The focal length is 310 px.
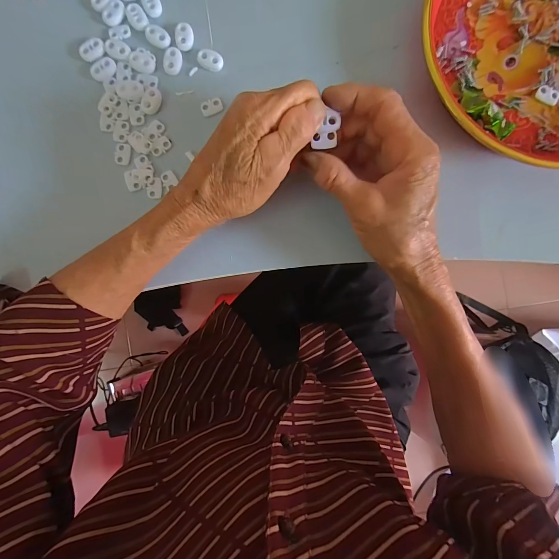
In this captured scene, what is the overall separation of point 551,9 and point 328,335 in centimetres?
35.8

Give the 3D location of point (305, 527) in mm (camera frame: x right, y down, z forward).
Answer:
(16, 155, 191)

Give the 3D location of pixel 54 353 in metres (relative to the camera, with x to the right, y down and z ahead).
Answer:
(-0.160, 0.053, 0.218)

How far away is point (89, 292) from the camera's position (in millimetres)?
215

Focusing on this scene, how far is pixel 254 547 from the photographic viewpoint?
17.0cm

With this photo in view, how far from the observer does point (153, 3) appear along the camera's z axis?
0.846 feet

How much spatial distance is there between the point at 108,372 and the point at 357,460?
36.42 inches

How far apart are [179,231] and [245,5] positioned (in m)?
0.262

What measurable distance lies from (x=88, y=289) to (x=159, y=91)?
0.579ft

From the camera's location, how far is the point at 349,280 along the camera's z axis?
39.5 centimetres

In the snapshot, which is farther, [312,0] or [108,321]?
[312,0]

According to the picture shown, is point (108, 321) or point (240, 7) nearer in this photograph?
point (108, 321)

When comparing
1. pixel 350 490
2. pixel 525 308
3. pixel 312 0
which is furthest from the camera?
pixel 525 308

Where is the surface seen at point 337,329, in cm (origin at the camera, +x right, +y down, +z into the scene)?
(7.3, 6.3, 38.3)

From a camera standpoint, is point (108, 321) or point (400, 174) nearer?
point (400, 174)

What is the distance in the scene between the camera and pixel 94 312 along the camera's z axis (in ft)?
0.729

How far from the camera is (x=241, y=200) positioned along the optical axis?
201mm

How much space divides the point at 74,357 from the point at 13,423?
0.051 m

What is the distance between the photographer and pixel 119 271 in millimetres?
215

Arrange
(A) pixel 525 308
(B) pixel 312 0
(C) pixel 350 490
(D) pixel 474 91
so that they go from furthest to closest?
(A) pixel 525 308 → (B) pixel 312 0 → (D) pixel 474 91 → (C) pixel 350 490

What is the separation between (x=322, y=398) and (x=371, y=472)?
77 millimetres

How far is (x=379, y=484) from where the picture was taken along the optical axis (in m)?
0.283

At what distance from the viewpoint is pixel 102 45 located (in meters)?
0.258
